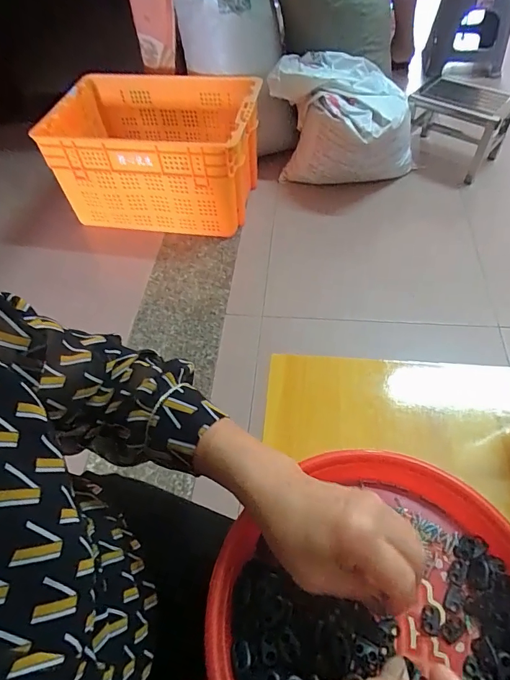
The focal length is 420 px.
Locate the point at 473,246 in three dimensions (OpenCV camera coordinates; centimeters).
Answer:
(87.9, -37.9, 168.6)

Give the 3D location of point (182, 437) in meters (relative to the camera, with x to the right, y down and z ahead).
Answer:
(-0.056, 0.075, 0.324)

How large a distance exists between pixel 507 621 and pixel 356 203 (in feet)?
4.36

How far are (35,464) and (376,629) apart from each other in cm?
26.2

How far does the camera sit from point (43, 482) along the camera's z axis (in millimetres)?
249

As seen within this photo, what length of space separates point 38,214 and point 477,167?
1.68 m

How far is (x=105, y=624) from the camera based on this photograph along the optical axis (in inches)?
12.28

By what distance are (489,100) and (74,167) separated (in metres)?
1.39

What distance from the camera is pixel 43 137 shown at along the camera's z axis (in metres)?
1.14

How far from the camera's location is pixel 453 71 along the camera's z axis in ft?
6.96

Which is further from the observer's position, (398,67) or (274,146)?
(398,67)

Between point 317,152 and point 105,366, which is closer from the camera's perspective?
point 105,366

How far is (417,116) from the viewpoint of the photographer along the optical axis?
59.68 inches

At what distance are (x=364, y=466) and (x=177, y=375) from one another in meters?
0.18

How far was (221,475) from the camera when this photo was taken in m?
0.32

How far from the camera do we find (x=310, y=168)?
4.725 feet

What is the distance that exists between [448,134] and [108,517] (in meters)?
1.73

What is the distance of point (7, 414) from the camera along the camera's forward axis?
9.50 inches

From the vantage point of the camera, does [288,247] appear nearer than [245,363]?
No

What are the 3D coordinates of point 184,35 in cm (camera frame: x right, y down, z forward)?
(-21.9, -94.6, 129.9)

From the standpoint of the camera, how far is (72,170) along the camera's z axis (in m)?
1.22

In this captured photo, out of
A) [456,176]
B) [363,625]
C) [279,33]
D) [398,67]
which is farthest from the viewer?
[398,67]

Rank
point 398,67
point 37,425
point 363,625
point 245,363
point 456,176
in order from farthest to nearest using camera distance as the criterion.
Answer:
1. point 398,67
2. point 456,176
3. point 245,363
4. point 363,625
5. point 37,425
